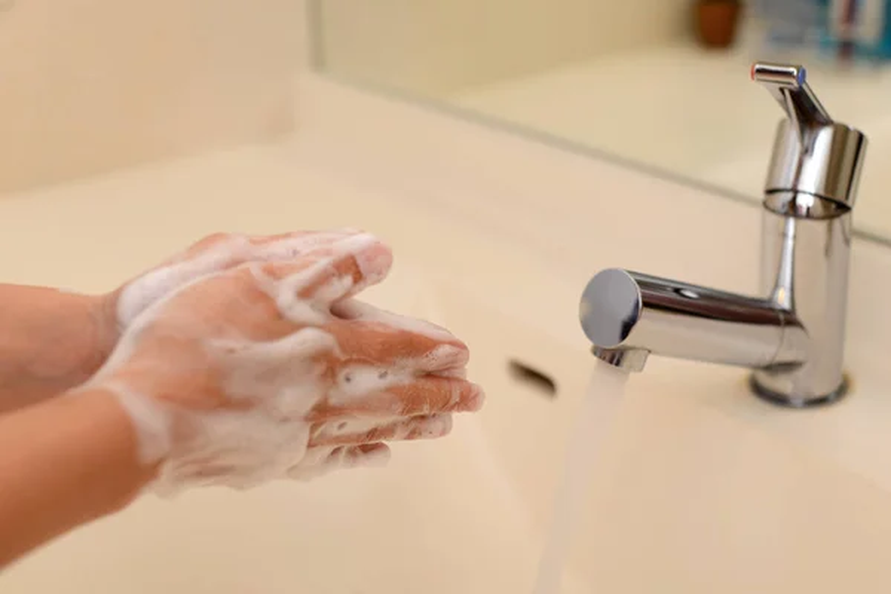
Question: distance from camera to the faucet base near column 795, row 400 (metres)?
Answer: 0.802 metres

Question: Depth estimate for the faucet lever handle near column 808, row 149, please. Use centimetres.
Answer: 74.1 centimetres

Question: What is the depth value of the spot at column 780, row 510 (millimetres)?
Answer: 772 millimetres

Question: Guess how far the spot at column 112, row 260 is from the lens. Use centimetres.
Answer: 98.6 centimetres

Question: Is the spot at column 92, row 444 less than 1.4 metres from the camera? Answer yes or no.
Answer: Yes

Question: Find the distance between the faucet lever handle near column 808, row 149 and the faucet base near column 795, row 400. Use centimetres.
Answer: 14.2 centimetres

